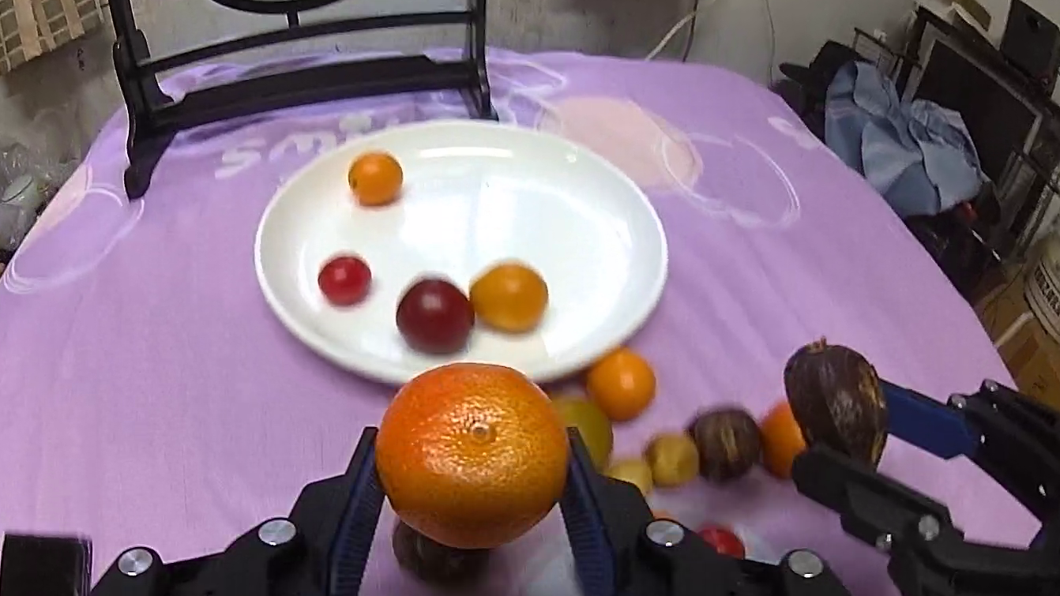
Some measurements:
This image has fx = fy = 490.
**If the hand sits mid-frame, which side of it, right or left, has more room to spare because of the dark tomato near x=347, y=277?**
right

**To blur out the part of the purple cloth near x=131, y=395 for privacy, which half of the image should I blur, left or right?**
left

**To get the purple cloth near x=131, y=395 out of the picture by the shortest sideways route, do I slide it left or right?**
left

